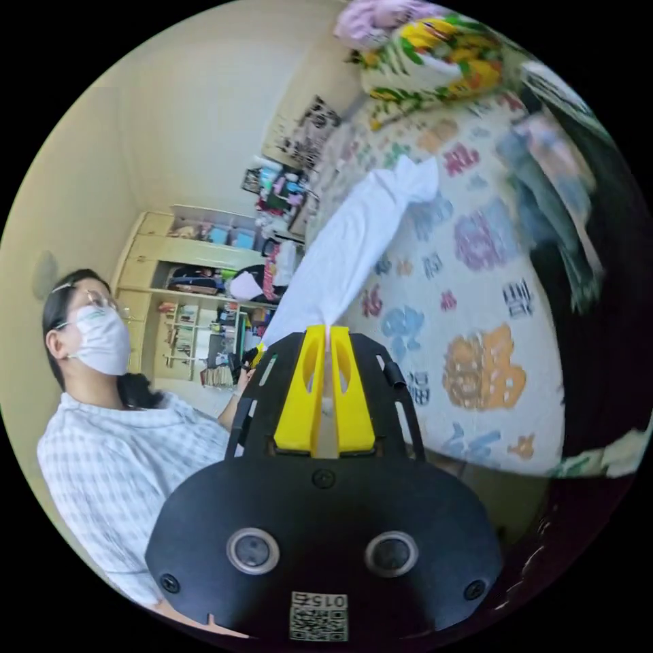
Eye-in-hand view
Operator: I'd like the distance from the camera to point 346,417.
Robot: Around 6.6 centimeters
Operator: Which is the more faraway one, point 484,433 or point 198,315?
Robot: Point 198,315
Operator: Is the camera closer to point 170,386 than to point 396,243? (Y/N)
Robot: N
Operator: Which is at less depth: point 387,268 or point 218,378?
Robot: Point 387,268
